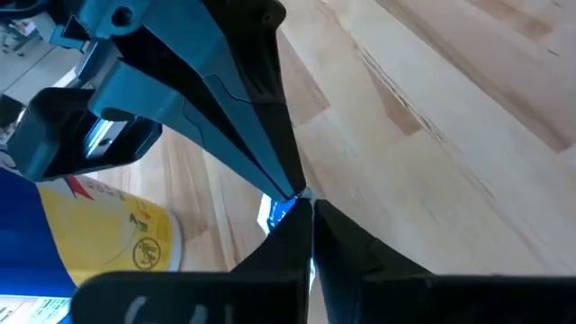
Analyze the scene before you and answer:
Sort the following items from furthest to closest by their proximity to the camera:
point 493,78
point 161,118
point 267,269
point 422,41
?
point 422,41 > point 493,78 > point 161,118 > point 267,269

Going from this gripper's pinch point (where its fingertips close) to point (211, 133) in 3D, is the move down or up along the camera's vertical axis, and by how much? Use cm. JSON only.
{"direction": "up", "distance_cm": 3.2}

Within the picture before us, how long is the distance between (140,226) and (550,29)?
0.318 metres

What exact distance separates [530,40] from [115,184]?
1.365 ft

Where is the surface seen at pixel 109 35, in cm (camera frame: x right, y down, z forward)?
(-6.3, -4.5, 10.1)

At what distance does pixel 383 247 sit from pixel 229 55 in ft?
0.273

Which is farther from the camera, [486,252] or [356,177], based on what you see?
[356,177]

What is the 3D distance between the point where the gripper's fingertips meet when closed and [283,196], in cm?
2.1

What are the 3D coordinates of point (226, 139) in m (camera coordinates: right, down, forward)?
(-0.026, -0.010, 0.120)

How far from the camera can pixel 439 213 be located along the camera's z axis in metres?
0.176

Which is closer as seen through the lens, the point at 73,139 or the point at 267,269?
the point at 267,269

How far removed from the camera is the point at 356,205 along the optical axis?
0.662ft

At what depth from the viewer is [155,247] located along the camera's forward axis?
0.225 m

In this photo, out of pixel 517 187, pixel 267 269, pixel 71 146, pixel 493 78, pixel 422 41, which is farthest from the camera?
pixel 422 41

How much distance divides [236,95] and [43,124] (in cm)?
8.5

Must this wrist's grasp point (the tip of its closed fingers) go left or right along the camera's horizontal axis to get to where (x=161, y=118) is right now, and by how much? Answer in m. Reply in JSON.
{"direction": "left", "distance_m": 0.063}

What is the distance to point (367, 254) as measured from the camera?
2.61 inches

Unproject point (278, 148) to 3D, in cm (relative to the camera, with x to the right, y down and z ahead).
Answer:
(-0.5, -0.7, 12.2)

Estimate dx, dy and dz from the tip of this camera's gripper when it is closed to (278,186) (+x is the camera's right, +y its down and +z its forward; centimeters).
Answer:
(-1.5, -1.0, 1.6)

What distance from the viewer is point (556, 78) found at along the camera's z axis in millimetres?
177

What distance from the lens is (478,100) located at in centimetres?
19.3

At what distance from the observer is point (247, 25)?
11.8 centimetres

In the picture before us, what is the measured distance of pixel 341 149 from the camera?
9.05 inches

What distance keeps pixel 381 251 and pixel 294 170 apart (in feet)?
0.214

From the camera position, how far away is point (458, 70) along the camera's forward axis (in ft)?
0.684

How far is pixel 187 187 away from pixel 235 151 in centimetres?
18.7

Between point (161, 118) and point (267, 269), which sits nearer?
point (267, 269)
